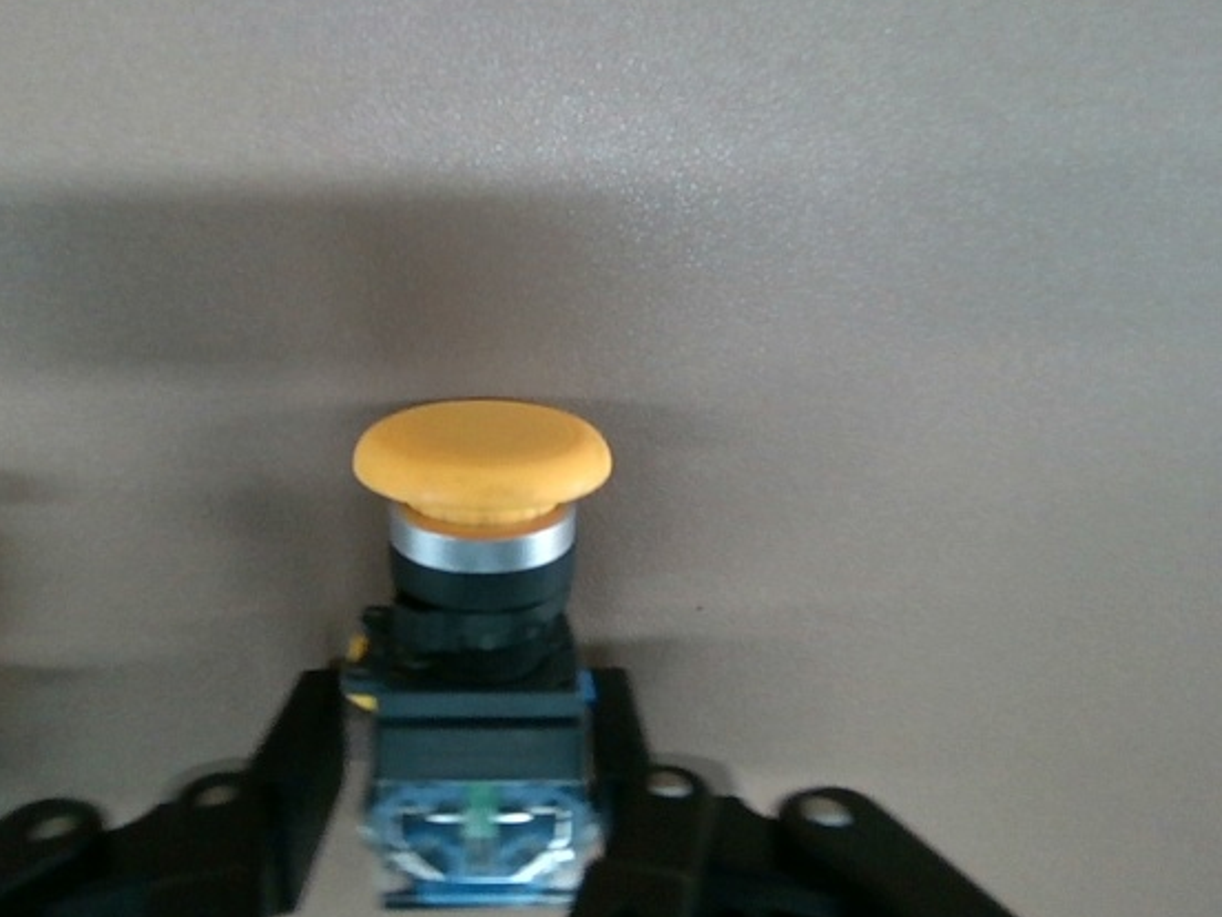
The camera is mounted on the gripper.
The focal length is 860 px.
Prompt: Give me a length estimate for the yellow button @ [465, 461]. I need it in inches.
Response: I make the yellow button @ [465, 461] about 1.6 in.

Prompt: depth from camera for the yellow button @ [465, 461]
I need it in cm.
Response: About 12.8 cm from the camera.

